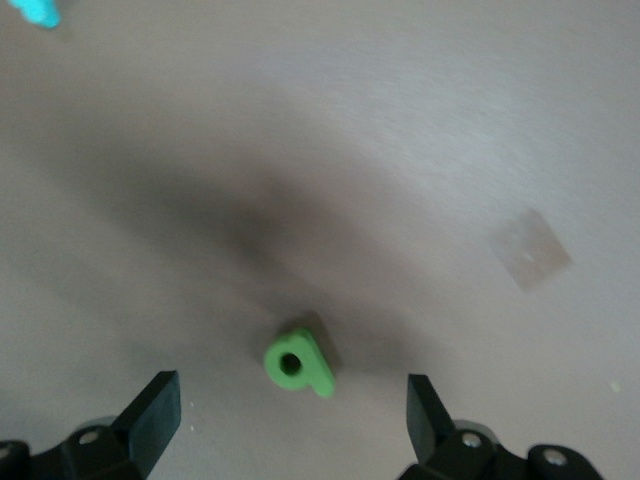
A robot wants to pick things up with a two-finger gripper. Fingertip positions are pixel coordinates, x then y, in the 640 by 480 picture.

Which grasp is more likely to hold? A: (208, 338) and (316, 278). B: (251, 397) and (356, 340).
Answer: B

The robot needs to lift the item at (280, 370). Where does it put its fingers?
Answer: [[254, 385], [344, 345]]

